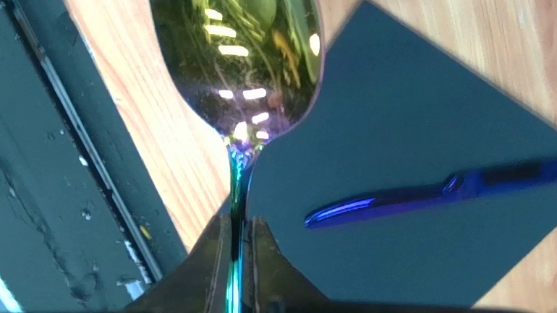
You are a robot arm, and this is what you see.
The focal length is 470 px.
Check which of the spoon near (244, 22) and the paper napkin near (419, 177) is farther from the camera. Answer in a sentence. Answer: Ranking the spoon near (244, 22) and the paper napkin near (419, 177) by depth, the farther comes out as the paper napkin.
What's the camera depth reading for the spot at pixel (245, 230) (cm)? A rough figure will do. Answer in a sentence. Answer: The distance between the camera and the spot at pixel (245, 230) comes out to 13cm.
Say the depth of the spot at pixel (234, 50). I need it in cm. A rough figure will do. Answer in a sentence. Answer: The camera is separated from the spot at pixel (234, 50) by 11cm.
depth of the spot at pixel (451, 204)
I need it in cm. A rough figure will do. Answer in a sentence. Answer: Seen from the camera, the spot at pixel (451, 204) lies at a depth of 33cm.
i need the depth for the spot at pixel (209, 147)
I need it in cm. A rough figure will do. Answer in a sentence. Answer: The spot at pixel (209, 147) has a depth from the camera of 31cm.
How far away does the spot at pixel (496, 38) sit from the point where this was shot (cm)? A rough figure will do. Answer in a sentence. Answer: Along the camera's viewing axis, the spot at pixel (496, 38) is 29cm out.
Camera-to-spot at pixel (426, 20) range (cm)? A rough figure will do. Answer in a sentence. Answer: The camera is separated from the spot at pixel (426, 20) by 28cm.
